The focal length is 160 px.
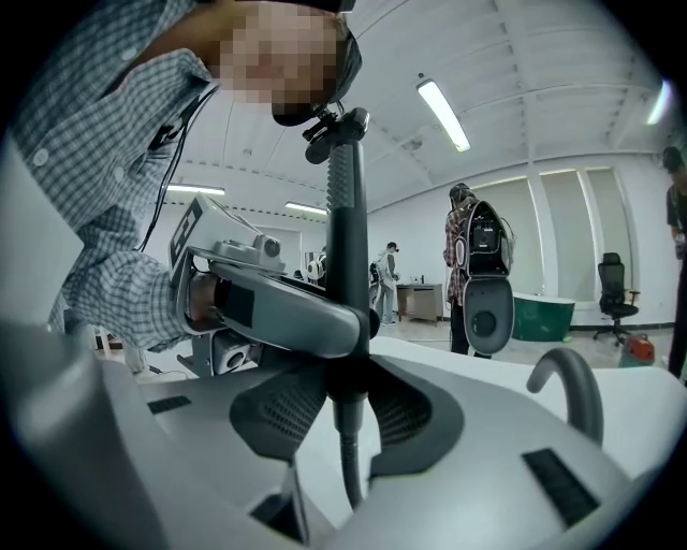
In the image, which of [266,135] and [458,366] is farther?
[266,135]

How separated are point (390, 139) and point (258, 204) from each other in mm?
3689

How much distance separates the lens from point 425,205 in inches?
134.21

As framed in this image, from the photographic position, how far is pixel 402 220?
3.90 metres

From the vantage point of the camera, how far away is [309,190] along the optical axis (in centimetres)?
358.1

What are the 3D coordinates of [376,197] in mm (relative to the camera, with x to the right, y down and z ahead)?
(832, -1984, 4042)

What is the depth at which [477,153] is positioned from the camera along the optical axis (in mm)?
2010

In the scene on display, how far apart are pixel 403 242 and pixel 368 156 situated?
2192 mm

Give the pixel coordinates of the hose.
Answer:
[346,463]

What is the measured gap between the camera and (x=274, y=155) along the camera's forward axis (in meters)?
2.28

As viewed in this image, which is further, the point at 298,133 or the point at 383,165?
the point at 383,165

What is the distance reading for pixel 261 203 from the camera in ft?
13.06

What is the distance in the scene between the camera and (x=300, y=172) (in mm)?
2872

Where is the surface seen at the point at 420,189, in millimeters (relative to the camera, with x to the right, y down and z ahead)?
(1742, -1900, 3318)

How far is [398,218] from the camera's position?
396.0 cm

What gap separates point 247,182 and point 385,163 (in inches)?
112.76

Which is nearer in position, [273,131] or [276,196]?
[273,131]

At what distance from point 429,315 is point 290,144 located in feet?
13.22
